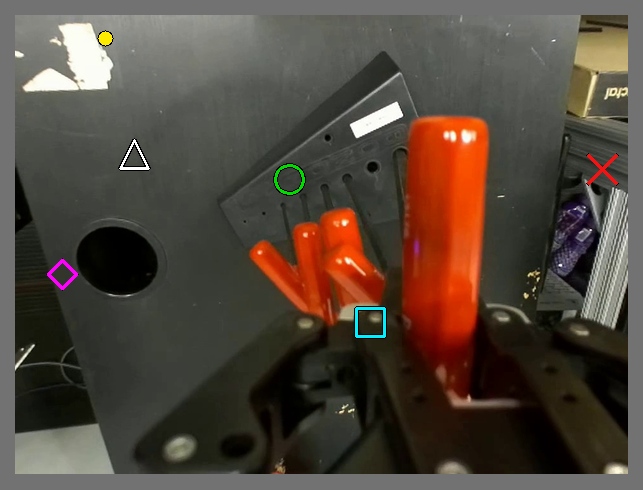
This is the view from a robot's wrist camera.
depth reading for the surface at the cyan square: 0.123 m
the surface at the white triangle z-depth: 0.411 m
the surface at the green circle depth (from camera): 0.407 m
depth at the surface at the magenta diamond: 0.451 m
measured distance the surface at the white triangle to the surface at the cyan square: 0.351 m
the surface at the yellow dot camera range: 0.373 m
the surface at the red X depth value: 0.464 m
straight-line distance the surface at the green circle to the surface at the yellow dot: 0.179 m
